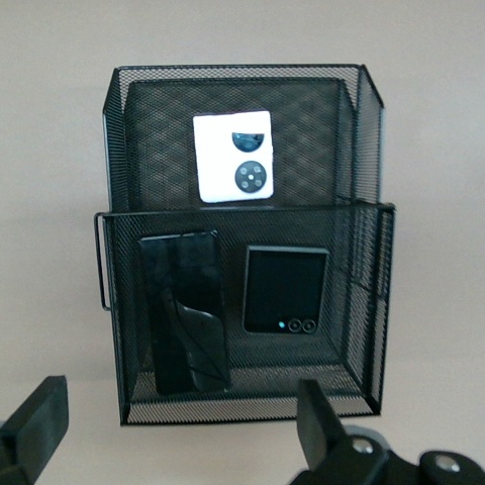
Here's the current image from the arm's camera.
Measured left/right from the fingertips, the squarish black folded phone at pixel (x=285, y=290) sits 80 mm to the right.
Looking down the gripper's axis, the fingertips are behind the long glossy black slab phone at pixel (x=184, y=311) by 194 mm.
The sideways correction needed to align the end effector with the long glossy black slab phone at pixel (x=184, y=311) is 12 mm to the left.
The remaining forward travel before the fingers are even with the squarish black folded phone at pixel (x=285, y=290) is 193 mm.
